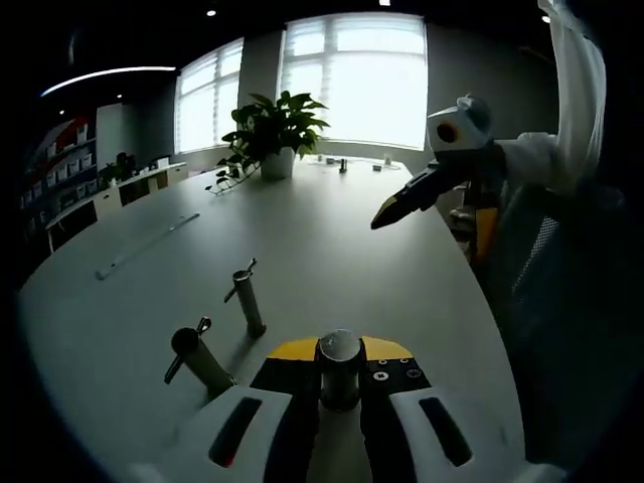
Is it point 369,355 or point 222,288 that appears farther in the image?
point 222,288

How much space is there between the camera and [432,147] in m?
0.224

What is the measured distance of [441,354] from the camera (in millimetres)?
159

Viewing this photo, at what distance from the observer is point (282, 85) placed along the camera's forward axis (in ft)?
6.844

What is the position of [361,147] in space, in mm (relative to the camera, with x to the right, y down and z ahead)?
(293, -1103, 2211)

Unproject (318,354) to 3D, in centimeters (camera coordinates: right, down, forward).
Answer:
(-0.8, 5.3, 9.4)

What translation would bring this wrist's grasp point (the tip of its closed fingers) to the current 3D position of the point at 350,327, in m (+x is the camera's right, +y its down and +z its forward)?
(0.011, 0.019, 0.076)

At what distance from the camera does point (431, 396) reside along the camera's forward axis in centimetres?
5.3

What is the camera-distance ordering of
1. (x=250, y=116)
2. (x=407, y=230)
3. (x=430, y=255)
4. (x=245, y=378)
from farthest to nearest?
(x=250, y=116)
(x=407, y=230)
(x=430, y=255)
(x=245, y=378)

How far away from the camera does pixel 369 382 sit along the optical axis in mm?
68

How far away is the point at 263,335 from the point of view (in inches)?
6.86

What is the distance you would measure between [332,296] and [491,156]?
245mm

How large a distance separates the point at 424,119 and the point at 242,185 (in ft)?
7.068

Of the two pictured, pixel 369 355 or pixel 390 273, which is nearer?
pixel 369 355

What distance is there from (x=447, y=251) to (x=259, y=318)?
0.310 metres

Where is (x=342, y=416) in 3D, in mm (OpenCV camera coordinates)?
(5, 119, 114)

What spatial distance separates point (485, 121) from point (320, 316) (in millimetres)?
275

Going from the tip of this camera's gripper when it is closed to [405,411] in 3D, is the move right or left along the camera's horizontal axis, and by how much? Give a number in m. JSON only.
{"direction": "right", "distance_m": 0.017}

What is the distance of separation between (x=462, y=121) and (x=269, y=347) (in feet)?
0.961

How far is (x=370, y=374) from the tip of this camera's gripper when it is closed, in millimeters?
44

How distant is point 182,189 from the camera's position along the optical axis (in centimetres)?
70.2

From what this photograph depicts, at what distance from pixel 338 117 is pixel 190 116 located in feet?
8.963

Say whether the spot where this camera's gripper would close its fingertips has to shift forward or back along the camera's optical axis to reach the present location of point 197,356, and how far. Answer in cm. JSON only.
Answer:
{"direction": "back", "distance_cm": 2.7}

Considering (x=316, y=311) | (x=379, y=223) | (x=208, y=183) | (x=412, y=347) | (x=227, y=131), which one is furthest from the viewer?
(x=227, y=131)

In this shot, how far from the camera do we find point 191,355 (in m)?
0.085

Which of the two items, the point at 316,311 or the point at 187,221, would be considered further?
the point at 187,221

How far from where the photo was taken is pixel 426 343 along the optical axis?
171mm
